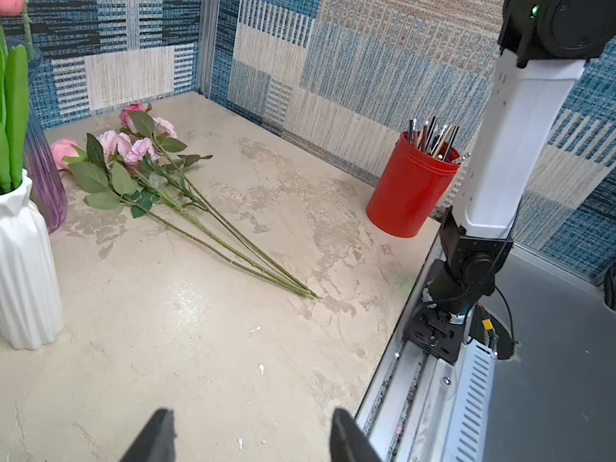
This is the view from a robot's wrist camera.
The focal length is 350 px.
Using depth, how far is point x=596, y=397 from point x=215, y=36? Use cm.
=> 103 cm
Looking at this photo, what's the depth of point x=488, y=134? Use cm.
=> 43 cm
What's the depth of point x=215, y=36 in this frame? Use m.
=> 0.93 m
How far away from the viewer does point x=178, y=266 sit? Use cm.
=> 48 cm
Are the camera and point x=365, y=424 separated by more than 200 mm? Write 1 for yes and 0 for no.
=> 1
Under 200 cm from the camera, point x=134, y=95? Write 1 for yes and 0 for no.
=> 1
